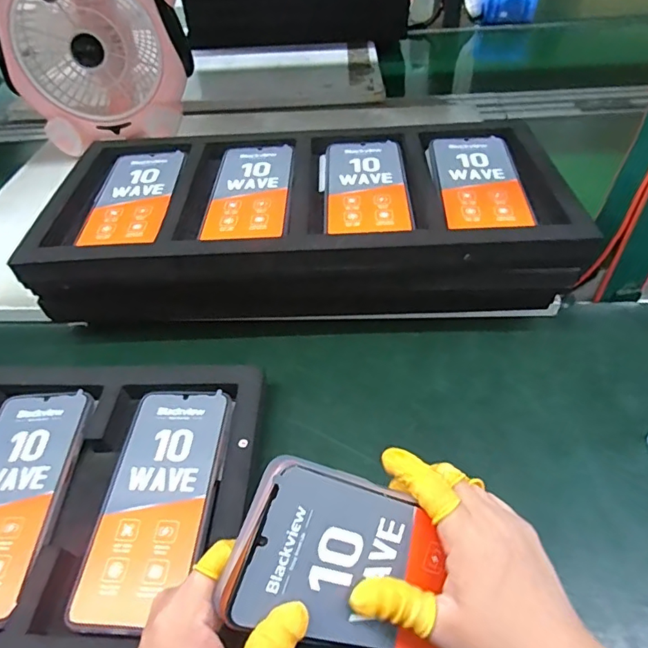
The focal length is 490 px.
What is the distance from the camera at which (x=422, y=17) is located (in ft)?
3.787

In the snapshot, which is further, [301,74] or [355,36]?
[355,36]

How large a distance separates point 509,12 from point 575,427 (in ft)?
3.622

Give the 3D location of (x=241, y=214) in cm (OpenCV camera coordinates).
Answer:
(-7.7, -10.3, 45.3)

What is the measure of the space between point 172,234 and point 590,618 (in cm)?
41.5

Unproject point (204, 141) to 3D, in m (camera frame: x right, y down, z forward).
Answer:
(-0.133, -0.204, 0.538)

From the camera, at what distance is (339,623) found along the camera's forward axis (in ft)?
0.823

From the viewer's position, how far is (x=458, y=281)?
1.370 ft

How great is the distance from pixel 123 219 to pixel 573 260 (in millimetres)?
401

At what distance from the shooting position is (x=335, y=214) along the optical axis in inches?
17.37

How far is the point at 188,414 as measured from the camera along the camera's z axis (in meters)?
0.406

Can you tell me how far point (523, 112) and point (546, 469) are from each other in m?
0.660

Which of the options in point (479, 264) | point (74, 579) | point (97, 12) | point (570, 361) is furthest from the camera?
point (97, 12)

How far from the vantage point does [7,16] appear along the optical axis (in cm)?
62.7

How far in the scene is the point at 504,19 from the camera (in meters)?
1.128

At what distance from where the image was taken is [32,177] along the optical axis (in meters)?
0.717

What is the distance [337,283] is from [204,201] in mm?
156

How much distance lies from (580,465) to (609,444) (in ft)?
0.129

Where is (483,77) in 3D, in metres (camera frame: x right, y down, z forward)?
(0.442, -0.684, 1.334)

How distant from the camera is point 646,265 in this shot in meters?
0.451

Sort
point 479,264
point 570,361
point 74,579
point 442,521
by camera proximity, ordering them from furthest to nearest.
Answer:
point 570,361 → point 479,264 → point 74,579 → point 442,521

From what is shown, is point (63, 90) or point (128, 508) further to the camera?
point (63, 90)
